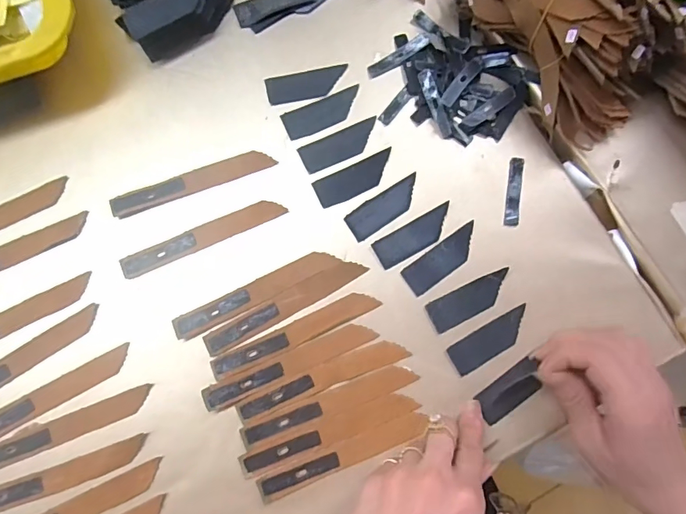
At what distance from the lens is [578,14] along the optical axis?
0.300m

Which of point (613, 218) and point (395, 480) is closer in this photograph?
point (395, 480)

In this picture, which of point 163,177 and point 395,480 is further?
point 163,177

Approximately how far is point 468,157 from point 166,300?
0.823ft

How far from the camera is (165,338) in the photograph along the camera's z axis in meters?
0.326

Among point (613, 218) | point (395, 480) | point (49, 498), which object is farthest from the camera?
point (613, 218)

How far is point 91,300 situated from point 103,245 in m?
0.041

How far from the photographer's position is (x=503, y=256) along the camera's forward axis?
0.339 meters

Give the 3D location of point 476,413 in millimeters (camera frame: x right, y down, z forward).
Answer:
(91, 107, 314)

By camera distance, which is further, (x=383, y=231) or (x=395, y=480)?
(x=383, y=231)

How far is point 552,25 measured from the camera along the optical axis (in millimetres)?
313

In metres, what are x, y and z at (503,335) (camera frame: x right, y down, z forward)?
(0.116, 0.057, 0.331)

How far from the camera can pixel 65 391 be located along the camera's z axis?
0.320m

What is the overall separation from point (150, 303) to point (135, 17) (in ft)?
0.690

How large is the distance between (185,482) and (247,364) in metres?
0.088

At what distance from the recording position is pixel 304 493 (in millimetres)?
310

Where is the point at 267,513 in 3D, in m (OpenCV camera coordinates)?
(-0.051, 0.172, 0.307)

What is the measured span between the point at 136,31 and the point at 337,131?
165 millimetres

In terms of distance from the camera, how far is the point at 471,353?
12.90 inches

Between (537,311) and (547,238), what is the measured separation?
0.055 meters

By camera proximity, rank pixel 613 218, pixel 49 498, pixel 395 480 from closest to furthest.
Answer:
pixel 395 480
pixel 49 498
pixel 613 218

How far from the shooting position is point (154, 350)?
0.326 meters

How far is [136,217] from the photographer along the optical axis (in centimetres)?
34.1
